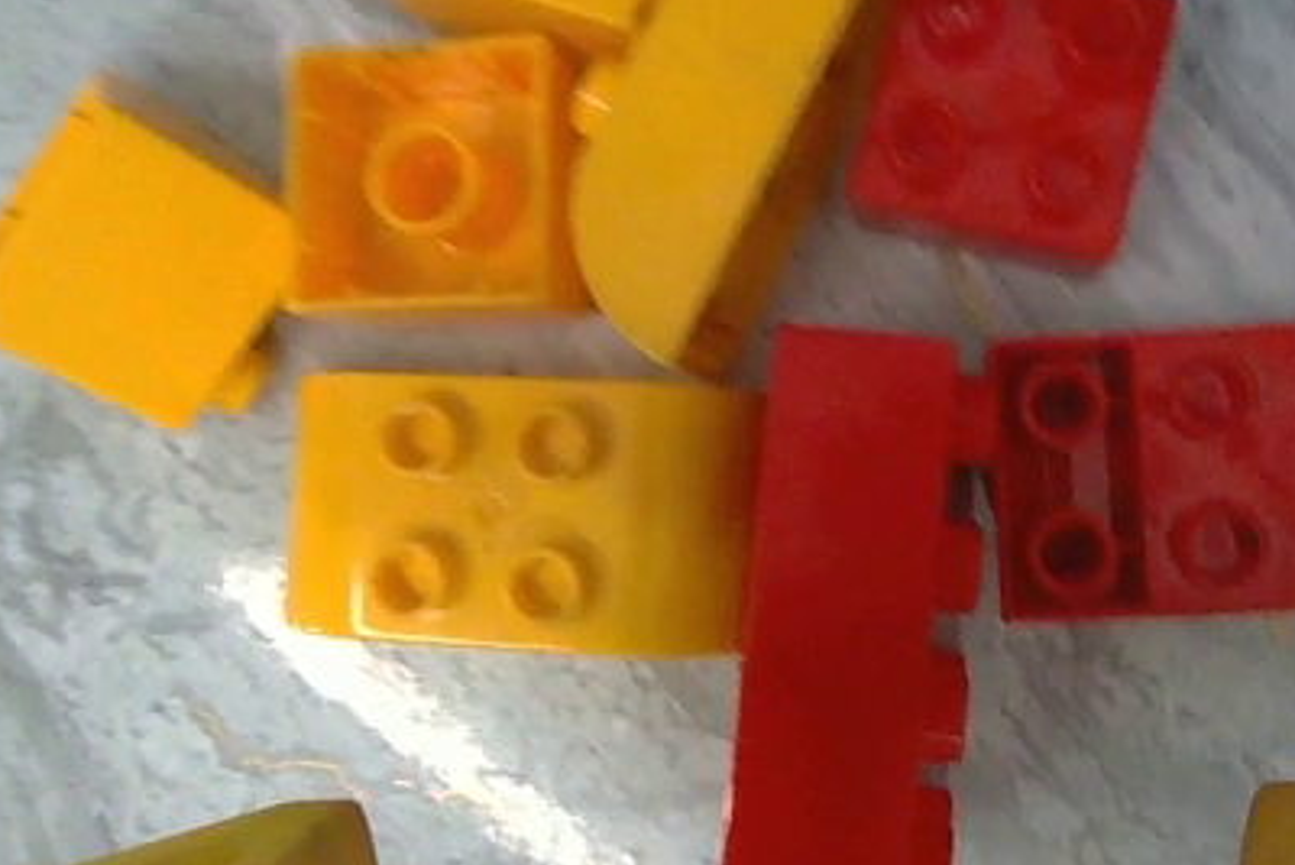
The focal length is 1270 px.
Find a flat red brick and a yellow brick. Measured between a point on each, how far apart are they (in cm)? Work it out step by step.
Flat red brick: at (1293, 458), depth: about 13.7 cm
Yellow brick: at (519, 510), depth: about 14.6 cm
Offset across the image: about 8.6 cm
Depth offset = 14.6 - 13.7 = 0.9 cm
Total distance = sqrt(offset across the image^2 + depth offset^2) = sqrt(8.6^2 + 0.9^2) = 8.6 cm
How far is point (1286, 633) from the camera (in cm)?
15.4
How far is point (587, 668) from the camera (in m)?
0.164
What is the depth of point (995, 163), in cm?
14.3
